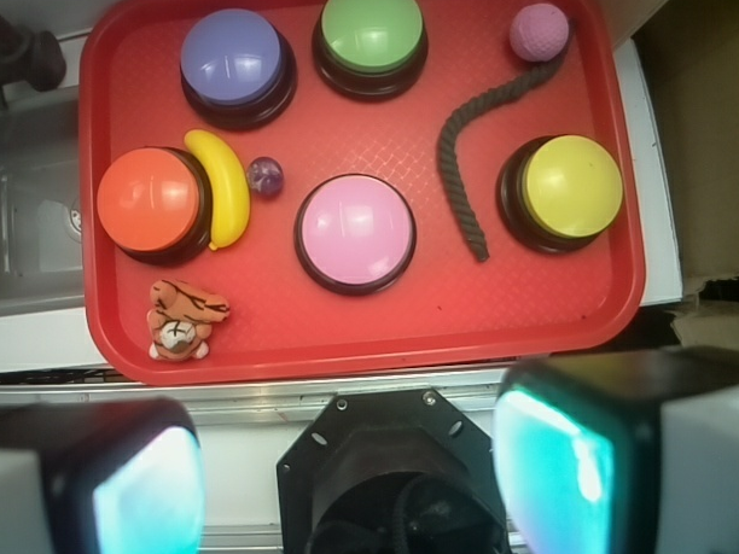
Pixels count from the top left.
Query: What's the depth to the pink ball @ x=537, y=30?
Result: Somewhere near 26.8 cm.
Query: what is distance of the spot at x=638, y=76 to the camera
Result: Approximately 31.9 cm.
Query: Depth to the tray @ x=350, y=331, please.
Result: Approximately 28.5 cm.
Query: From where this photo was taken, how far away is the pink button @ x=355, y=232?
Result: Roughly 26.2 cm.
Query: how about the tiger @ x=182, y=318, is it farther than 11 cm from the camera
Result: yes
Query: What depth does the camera see the banana @ x=225, y=186 at?
Result: Its depth is about 26.8 cm.
Query: Depth to the purple button @ x=233, y=56, please.
Result: Its depth is about 26.2 cm.
